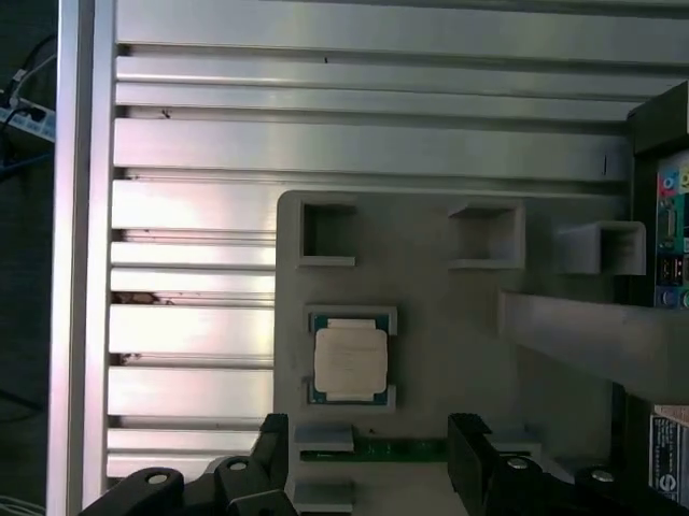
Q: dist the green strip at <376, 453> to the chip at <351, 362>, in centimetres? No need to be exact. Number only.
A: 6
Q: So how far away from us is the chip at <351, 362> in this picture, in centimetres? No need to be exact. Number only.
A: 25
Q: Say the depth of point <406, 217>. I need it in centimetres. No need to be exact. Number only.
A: 27
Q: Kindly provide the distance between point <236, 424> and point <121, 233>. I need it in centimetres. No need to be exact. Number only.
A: 14
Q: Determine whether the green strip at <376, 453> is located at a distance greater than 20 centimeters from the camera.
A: Yes.
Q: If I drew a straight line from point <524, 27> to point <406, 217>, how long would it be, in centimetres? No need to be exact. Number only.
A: 15
